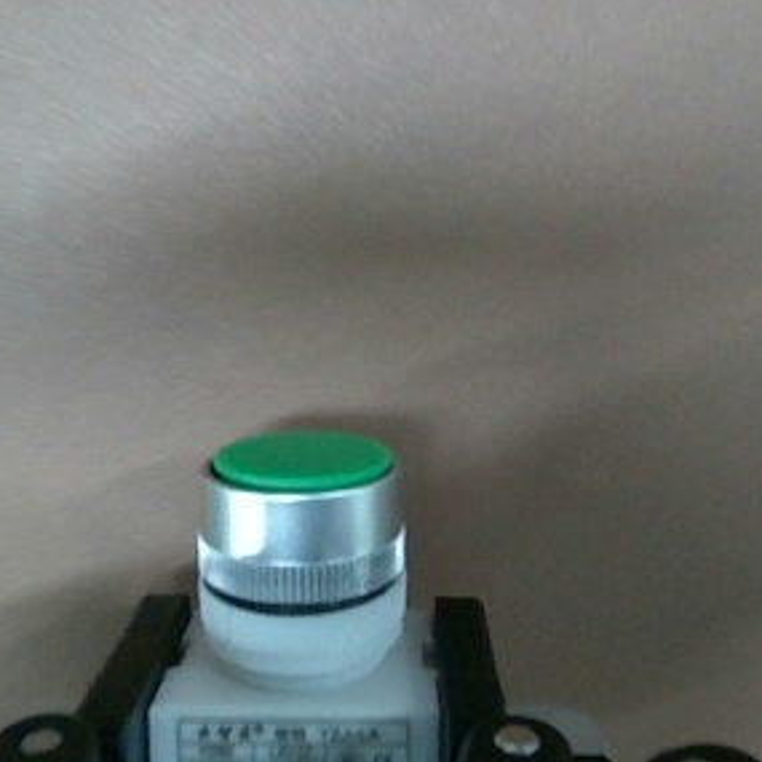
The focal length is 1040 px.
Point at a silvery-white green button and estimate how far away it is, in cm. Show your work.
Pixel: (300, 506)
Edge pixels: (204, 521), (402, 521)
Apparent size = 402 - 204 = 198 px
Actual size ≈ 2.6 cm
Depth = focal length × actual size / apparent size = 1040 × 2.6 / 198 = 13.7 cm
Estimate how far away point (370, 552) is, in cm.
13.3
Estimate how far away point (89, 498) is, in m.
0.173
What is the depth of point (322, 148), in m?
0.169
